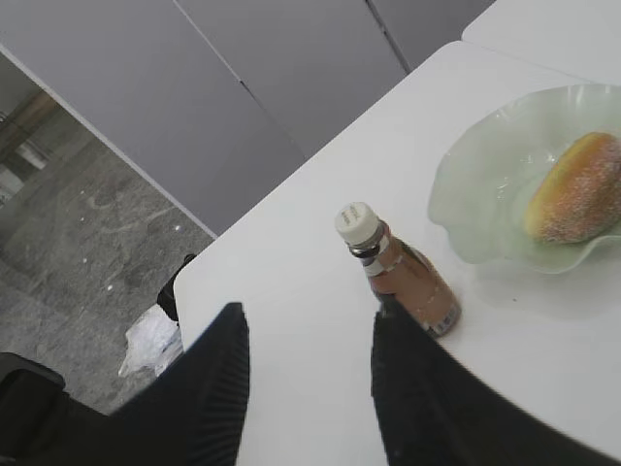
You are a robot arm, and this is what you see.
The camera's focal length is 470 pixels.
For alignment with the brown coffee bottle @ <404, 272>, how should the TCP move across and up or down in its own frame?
It's 8.4 centimetres right and 13.6 centimetres down.
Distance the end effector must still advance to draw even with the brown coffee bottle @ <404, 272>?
Roughly 24.0 centimetres ahead of the tips.
